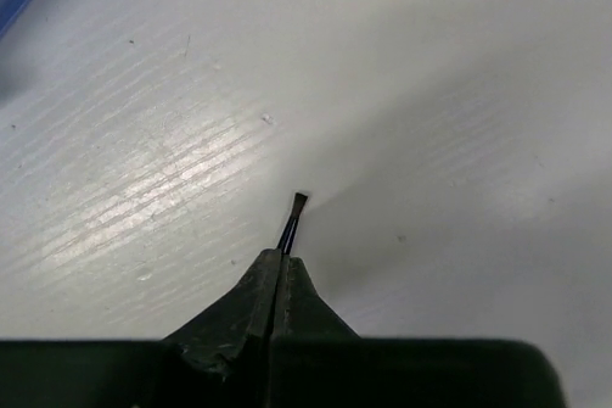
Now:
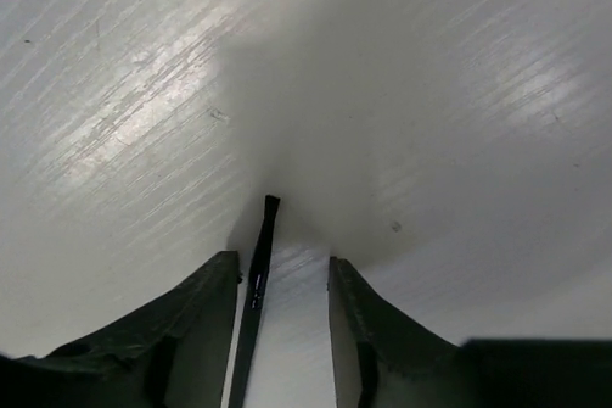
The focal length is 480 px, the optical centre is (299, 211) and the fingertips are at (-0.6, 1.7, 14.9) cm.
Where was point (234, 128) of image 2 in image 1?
[279, 131]
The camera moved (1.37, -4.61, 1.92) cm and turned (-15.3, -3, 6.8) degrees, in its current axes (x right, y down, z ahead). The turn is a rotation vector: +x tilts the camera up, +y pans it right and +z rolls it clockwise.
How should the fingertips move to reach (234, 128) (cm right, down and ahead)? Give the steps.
In image 1: (279, 131)
Lens distortion: small
Without the rotation = (279, 131) rotated by (15.3, 3, -6.8) degrees = (285, -8)
Parallax in y = -8 - 128 = -136 px
Pixels from centre = -8 - 211 = -219 px
Depth = (focal length * move down - pixels from centre * move ahead) / parallax = (480 * (-4.61) - (-219) * 1.92) / (-136) = (-2212.8 - (-420.48)) / (-136) = -1792.32 / (-136) = 13.2 cm
Right of the camera = (x - centre x) * depth / focal length = (234 - 299) * 13.2 / 480 = -1.8 cm
Down from the camera = (y - centre y) * depth / focal length = (128 - 211) * 13.2 / 480 = -2.3 cm
Offset = (right, down, depth) - fingertips = (-1.8, -2.3, 13.2) - (-0.6, 1.7, 14.9) = (-1.2, -4.0, -1.7) cm
Is that point where the fingertips would close? no
